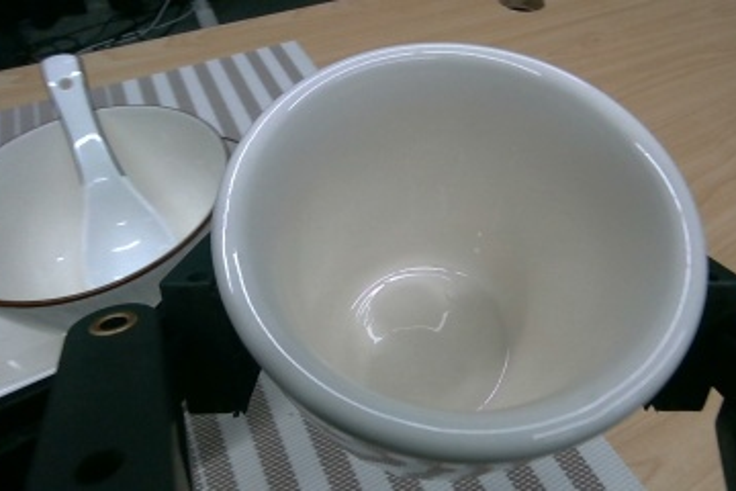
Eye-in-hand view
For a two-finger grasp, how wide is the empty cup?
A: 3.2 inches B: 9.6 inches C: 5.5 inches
A
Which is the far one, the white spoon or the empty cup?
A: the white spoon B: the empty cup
A
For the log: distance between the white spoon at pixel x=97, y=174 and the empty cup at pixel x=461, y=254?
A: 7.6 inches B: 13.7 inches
A
